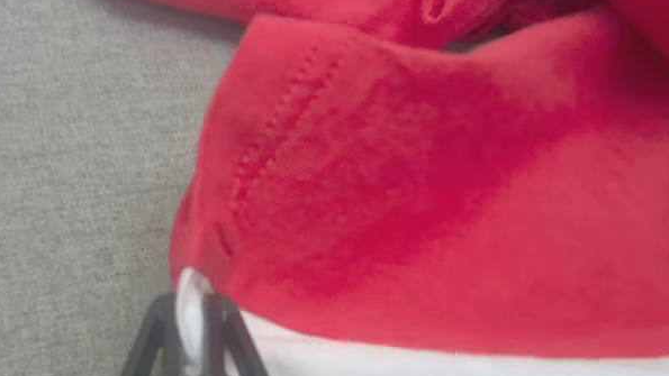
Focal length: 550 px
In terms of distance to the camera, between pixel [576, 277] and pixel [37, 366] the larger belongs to pixel [576, 277].
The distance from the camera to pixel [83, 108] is 13.6 cm.
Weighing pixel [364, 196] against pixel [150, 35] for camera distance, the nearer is pixel [364, 196].
